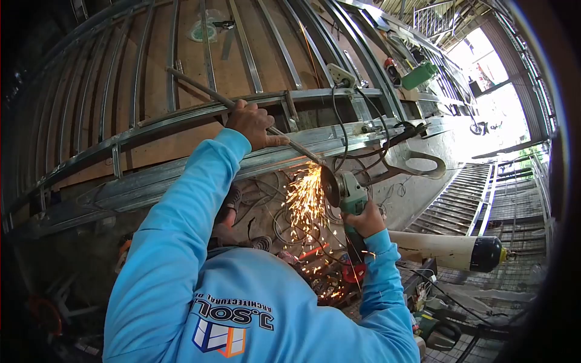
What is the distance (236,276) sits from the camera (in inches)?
10.56

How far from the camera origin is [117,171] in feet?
1.051

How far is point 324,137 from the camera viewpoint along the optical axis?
475 mm

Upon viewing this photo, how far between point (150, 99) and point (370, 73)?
0.800 meters

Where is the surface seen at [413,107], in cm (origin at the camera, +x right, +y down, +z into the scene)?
(77.3, -38.5, 82.0)

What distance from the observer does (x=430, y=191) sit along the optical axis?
1605mm

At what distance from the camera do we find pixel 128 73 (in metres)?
0.375

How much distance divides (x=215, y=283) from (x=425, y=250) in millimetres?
1248

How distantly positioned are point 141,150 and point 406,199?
6.774 feet

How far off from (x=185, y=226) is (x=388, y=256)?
411 mm

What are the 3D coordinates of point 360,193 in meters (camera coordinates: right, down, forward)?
(0.189, 0.046, 0.406)

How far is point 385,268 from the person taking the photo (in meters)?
0.334

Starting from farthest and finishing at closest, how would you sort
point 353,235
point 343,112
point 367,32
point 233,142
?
point 367,32
point 343,112
point 353,235
point 233,142

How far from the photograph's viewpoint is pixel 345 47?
0.683 m

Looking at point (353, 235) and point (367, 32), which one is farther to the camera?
point (367, 32)

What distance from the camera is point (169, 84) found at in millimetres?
389

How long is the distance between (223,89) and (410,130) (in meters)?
0.609

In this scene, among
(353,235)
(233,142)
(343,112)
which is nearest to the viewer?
(233,142)

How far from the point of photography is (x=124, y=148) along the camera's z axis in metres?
0.403

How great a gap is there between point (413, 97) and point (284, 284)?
3.586ft

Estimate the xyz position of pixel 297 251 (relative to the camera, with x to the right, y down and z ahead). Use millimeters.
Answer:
(121, 532, 1204)

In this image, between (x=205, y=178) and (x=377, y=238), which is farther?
(x=377, y=238)
